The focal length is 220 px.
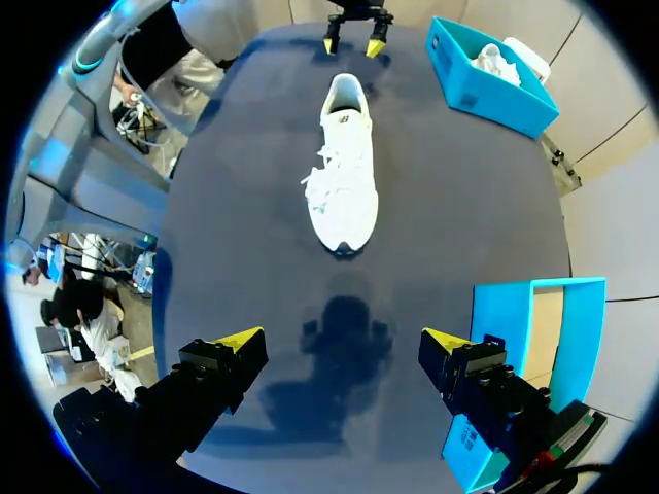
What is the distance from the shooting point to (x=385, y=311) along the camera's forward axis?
322mm

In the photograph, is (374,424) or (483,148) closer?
(374,424)

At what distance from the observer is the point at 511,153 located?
36.4 centimetres

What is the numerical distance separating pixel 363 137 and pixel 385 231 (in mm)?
150

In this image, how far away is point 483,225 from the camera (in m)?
0.34

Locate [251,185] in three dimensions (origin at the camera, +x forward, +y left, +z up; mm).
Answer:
(362, 170, 125)

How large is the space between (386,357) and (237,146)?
49.3 centimetres

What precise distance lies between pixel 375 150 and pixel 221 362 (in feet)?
1.29

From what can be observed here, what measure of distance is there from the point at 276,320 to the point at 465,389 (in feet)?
1.02

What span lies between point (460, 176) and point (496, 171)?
107 mm

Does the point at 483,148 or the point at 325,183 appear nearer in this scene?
the point at 325,183

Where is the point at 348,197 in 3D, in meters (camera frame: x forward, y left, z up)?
(0.274, -0.006, 0.073)

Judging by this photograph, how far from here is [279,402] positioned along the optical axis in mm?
300

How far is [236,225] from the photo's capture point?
350mm

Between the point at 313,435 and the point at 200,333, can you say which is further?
the point at 200,333

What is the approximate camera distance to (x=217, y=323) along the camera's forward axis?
1.062 feet

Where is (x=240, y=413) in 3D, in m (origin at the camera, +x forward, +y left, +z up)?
(0.295, 0.198, -0.306)

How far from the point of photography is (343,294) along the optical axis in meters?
0.33

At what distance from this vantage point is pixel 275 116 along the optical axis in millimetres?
388

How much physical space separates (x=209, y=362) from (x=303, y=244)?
0.923ft

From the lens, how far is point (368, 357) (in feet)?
1.02
